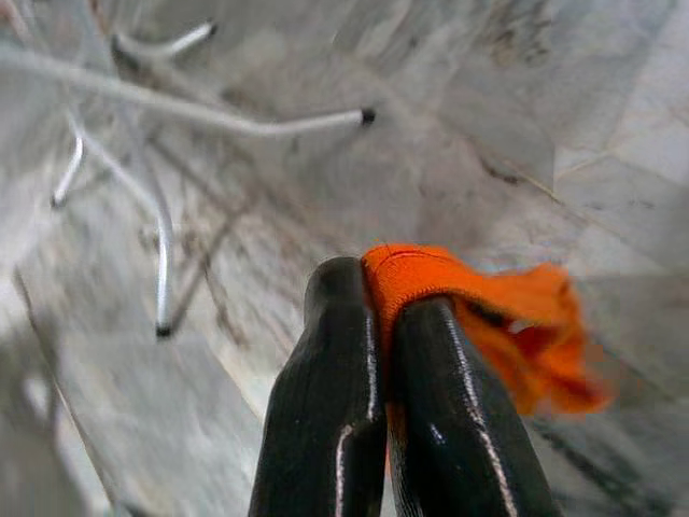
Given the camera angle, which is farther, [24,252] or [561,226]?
[24,252]

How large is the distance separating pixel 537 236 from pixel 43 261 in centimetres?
103.5

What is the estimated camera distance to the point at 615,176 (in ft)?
2.214

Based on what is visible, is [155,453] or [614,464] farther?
[155,453]

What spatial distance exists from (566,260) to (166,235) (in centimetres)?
66.4

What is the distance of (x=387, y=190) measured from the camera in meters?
0.780

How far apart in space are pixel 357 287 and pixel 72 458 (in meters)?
0.959

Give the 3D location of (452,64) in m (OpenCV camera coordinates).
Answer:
(0.202, -0.378, 0.834)

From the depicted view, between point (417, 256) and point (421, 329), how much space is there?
25 millimetres

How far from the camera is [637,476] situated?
55.2 cm

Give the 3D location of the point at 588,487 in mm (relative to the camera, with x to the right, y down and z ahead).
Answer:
(314, 298, 563)

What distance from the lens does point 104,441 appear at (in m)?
0.792

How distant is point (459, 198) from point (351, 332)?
70.5 centimetres

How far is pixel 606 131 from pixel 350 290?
30.83 inches

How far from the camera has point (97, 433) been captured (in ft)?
2.629

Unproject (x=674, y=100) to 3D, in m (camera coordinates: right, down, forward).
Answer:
(0.522, -0.255, 0.688)

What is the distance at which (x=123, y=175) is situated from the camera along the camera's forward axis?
2.729 ft

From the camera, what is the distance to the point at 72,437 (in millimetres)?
814

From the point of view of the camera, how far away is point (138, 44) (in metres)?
1.129

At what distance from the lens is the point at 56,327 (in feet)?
2.973

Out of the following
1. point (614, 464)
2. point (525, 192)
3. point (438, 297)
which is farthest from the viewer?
point (525, 192)

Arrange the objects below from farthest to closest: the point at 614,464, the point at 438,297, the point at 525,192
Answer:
the point at 525,192 → the point at 614,464 → the point at 438,297

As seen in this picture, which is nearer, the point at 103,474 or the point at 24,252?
the point at 103,474
